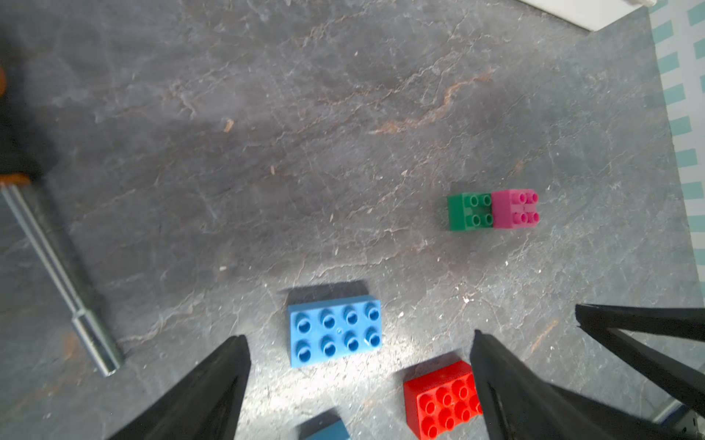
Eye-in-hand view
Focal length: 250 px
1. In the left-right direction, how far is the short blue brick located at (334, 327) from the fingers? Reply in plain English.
The lateral move that lines the hand up with the short blue brick located at (334, 327) is 1.4 centimetres to the left.
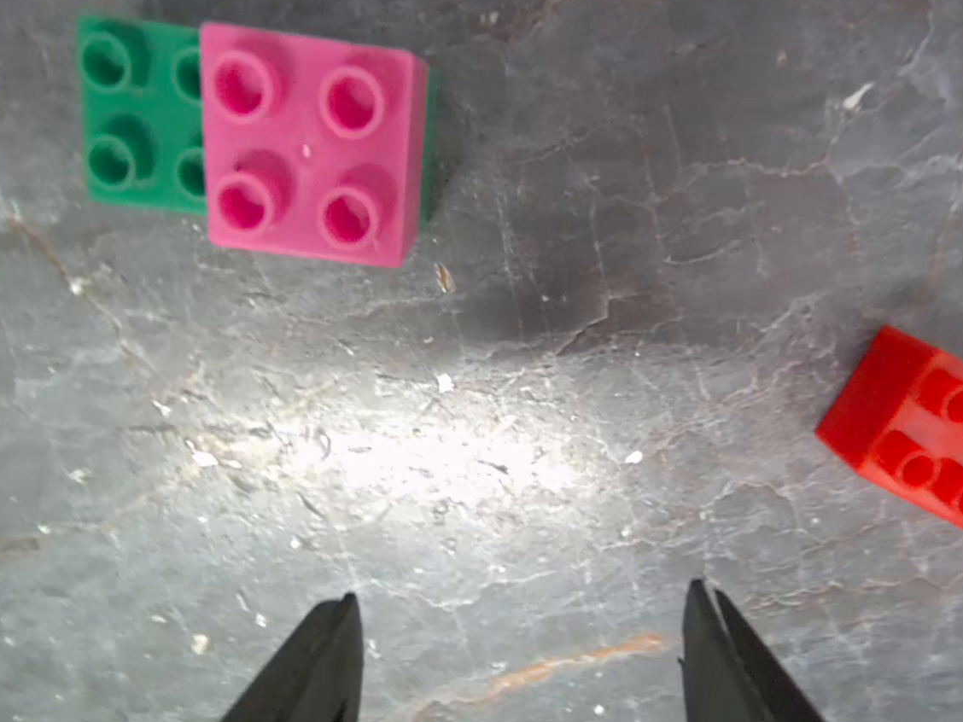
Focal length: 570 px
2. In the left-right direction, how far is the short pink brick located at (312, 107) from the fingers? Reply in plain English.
The lateral move that lines the hand up with the short pink brick located at (312, 107) is 3.6 centimetres to the left.
